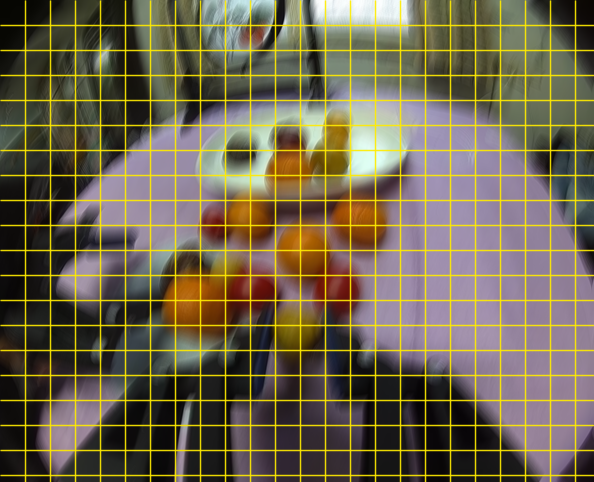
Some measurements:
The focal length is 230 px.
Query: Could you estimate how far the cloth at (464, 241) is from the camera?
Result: Around 157 millimetres
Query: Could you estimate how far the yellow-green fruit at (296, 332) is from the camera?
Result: Around 101 millimetres
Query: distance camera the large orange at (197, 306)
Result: Around 119 millimetres
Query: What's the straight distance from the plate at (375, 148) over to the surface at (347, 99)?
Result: Around 259 millimetres
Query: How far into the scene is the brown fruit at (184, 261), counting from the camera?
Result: Around 158 millimetres
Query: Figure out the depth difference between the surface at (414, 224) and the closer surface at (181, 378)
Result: Around 112 millimetres
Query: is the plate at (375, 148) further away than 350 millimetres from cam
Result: No
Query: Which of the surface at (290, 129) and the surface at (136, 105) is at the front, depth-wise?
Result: The surface at (290, 129)
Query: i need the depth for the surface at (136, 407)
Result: Around 44 millimetres
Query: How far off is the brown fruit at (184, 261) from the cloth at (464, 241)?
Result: Around 227 millimetres
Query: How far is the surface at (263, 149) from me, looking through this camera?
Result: Around 288 millimetres
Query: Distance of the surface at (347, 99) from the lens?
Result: Around 413 millimetres
